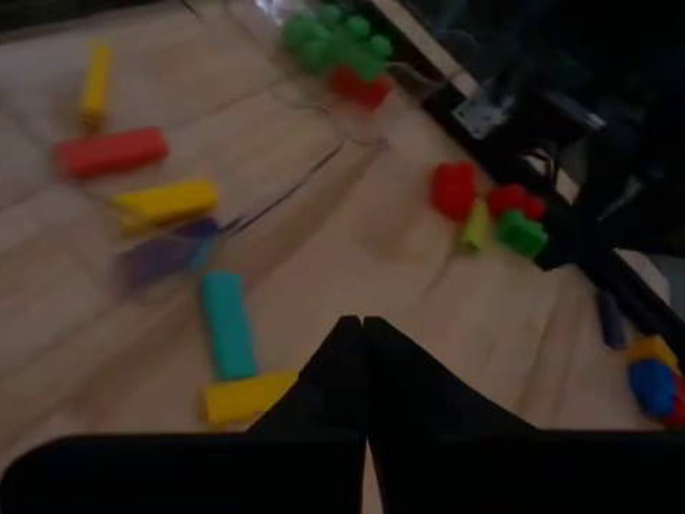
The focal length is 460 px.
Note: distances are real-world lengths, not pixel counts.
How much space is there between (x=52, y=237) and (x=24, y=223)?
1.8 cm

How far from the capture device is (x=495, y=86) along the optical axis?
704mm

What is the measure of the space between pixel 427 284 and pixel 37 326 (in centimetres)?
32.4

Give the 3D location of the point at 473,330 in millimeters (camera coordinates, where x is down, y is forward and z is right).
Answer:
(72, 457, 127)

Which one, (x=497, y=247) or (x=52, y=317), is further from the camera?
(x=497, y=247)

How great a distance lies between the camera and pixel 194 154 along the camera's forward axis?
0.38 m

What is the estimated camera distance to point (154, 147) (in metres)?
0.34

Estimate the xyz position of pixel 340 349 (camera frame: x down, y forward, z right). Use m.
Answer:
(0.017, 0.086, 0.000)

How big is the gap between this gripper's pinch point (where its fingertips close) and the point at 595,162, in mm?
215

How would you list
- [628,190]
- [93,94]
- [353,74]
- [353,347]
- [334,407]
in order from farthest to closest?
[353,74], [93,94], [628,190], [353,347], [334,407]

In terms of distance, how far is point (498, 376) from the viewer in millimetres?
445

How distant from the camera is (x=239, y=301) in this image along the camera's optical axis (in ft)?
1.05

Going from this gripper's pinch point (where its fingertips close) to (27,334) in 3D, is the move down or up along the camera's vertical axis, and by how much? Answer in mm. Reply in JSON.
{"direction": "down", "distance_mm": 24}

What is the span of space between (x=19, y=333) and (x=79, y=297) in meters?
0.04

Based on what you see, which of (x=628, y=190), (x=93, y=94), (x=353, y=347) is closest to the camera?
(x=353, y=347)

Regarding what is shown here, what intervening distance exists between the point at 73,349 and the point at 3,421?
0.05 metres

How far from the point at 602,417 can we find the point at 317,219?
1.225 feet

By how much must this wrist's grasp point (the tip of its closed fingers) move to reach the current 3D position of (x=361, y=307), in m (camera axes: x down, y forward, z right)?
(0.023, 0.286, 0.010)

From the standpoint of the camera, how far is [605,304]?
0.60 m

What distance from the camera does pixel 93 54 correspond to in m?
0.34

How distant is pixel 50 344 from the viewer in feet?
0.85

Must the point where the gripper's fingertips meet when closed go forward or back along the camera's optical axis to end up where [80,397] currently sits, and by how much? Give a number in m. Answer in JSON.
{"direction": "forward", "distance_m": 0.144}

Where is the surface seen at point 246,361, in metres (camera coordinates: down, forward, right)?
(0.069, 0.302, -0.064)

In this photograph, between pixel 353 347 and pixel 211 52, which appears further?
pixel 211 52

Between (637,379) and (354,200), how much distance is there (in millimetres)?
403

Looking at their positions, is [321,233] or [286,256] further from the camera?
[321,233]

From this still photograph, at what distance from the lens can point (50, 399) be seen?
246 millimetres
